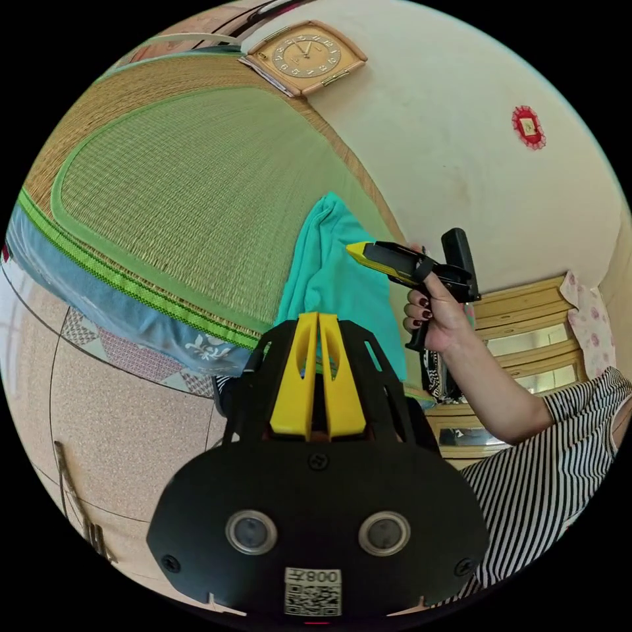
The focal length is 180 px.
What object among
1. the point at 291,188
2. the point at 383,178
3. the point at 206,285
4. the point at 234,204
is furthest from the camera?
the point at 383,178

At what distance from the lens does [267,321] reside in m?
0.25

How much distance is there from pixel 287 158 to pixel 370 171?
862 mm

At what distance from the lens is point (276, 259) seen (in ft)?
0.95

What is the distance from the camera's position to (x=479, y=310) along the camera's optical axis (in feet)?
5.37

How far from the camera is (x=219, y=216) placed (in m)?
0.22

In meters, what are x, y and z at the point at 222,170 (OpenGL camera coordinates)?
(-0.163, 0.256, -0.228)

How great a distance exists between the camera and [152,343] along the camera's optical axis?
21.6 centimetres

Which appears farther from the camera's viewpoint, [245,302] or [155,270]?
[245,302]

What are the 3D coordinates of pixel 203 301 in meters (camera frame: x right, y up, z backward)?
(-0.133, 0.023, -0.191)

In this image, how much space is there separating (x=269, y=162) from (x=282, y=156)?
7.4cm

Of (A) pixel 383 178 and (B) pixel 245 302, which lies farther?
(A) pixel 383 178

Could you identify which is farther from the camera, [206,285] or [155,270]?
[206,285]

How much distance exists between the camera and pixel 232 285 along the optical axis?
22.4 centimetres

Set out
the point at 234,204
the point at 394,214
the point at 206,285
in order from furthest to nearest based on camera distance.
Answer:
the point at 394,214, the point at 234,204, the point at 206,285

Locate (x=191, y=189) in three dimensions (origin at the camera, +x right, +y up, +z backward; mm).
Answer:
(-181, 188, -186)

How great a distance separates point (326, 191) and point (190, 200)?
1.360ft

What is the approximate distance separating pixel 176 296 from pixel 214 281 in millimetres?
51

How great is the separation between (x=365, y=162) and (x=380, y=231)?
541 millimetres

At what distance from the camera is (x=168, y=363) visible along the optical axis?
25.02 inches

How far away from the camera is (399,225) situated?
4.115 ft

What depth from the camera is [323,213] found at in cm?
38.4

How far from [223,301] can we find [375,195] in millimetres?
1101
